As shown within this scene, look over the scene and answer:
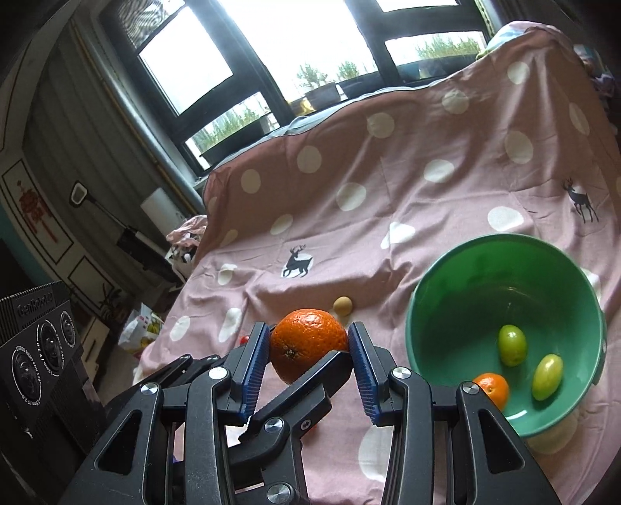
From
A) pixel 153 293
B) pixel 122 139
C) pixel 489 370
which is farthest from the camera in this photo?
pixel 153 293

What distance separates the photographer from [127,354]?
1361 mm

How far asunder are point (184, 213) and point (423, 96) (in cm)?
124.9

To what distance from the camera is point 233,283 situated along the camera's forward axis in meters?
0.508

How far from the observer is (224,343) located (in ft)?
1.168

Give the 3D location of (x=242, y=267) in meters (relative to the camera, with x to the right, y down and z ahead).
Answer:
(-0.148, 0.003, 0.516)

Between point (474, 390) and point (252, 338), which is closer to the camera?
point (474, 390)

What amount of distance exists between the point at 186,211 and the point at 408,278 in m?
1.274

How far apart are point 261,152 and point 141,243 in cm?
105.7

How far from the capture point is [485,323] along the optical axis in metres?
0.212

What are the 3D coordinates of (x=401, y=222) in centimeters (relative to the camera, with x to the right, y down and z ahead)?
(15.4, -7.4, 38.0)

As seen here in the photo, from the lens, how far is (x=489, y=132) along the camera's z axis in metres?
0.332

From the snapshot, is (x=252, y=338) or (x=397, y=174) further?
(x=397, y=174)

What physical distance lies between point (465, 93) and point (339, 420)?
2.130 ft

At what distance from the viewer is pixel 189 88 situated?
0.946 meters

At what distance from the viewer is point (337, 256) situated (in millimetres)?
420

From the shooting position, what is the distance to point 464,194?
0.361 m

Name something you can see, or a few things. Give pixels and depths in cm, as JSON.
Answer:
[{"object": "small orange", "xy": [492, 389], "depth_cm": 13.9}, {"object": "green bowl", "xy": [458, 272], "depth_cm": 23.1}]
